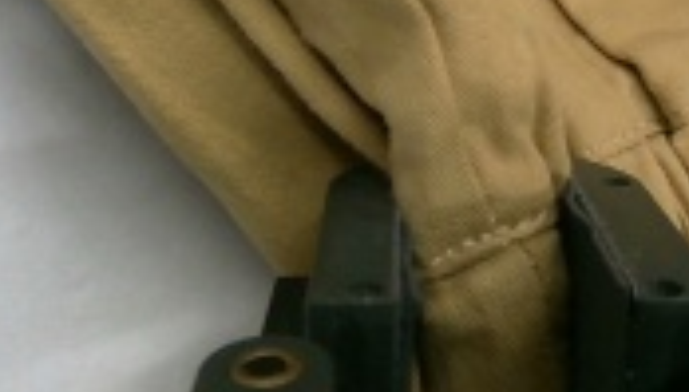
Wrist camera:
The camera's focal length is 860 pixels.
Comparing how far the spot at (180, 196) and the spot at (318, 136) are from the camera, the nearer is the spot at (318, 136).
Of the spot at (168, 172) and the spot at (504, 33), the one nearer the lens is the spot at (504, 33).
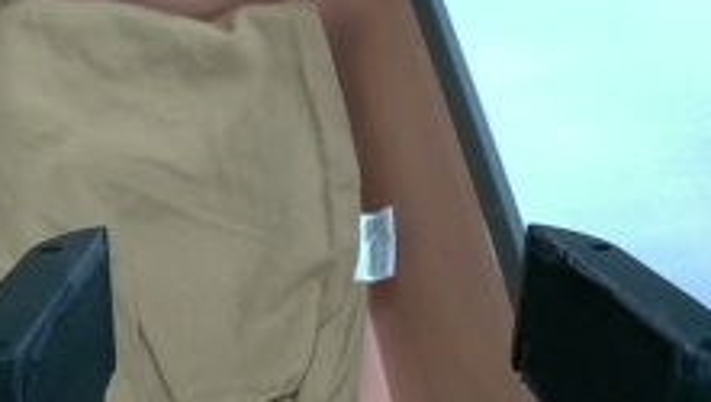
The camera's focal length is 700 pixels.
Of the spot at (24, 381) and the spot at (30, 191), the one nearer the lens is the spot at (24, 381).
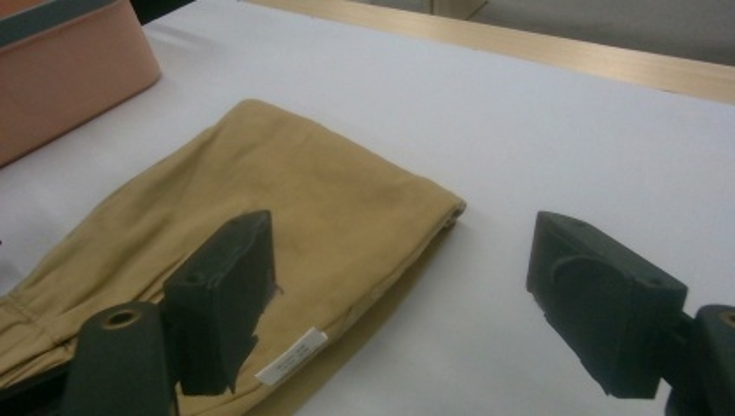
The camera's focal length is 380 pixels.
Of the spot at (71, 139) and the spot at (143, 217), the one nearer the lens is the spot at (143, 217).
